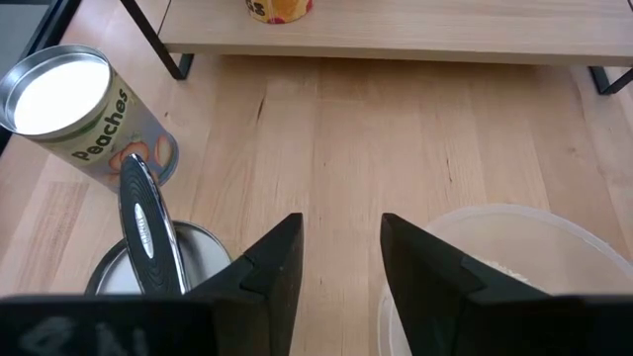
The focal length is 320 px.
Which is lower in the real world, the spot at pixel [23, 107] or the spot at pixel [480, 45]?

The spot at pixel [480, 45].

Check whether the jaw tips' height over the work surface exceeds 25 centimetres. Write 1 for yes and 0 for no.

0.

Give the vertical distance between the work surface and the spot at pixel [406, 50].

4.2 centimetres.

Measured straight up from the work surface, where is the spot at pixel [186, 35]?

4.4 centimetres.

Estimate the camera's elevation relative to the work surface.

24.1 centimetres.

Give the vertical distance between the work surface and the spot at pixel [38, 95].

9.2 centimetres.

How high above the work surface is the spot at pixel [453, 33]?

4.3 centimetres.

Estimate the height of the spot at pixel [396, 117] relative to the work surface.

0.0 centimetres.

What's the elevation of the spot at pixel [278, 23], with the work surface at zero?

4.4 centimetres.

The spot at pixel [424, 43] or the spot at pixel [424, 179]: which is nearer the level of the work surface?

The spot at pixel [424, 179].

